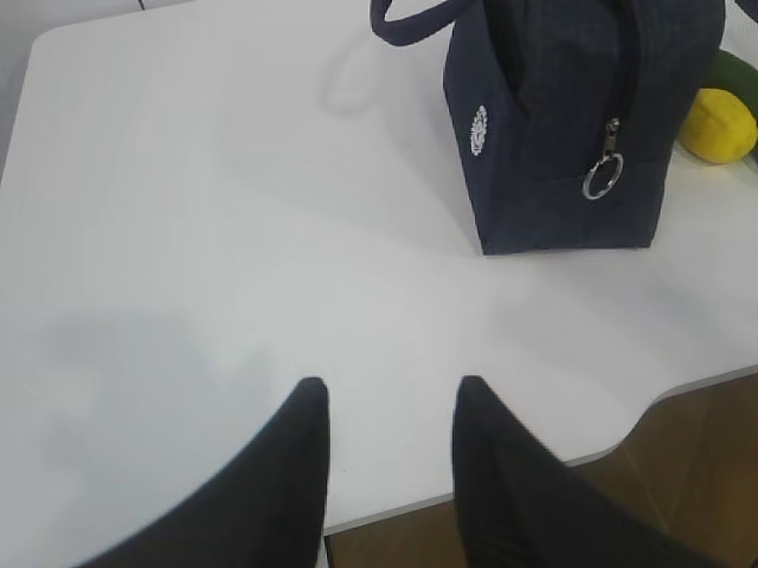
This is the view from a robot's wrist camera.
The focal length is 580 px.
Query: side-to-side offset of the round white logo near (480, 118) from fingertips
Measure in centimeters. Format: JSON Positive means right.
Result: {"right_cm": 6.6}
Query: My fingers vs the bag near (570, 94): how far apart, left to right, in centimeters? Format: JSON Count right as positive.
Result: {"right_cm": 9.7}
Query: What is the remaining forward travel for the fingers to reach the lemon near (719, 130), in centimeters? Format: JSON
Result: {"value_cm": 35.4}
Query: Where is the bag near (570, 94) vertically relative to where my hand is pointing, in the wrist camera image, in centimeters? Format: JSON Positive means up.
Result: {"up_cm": 4.9}
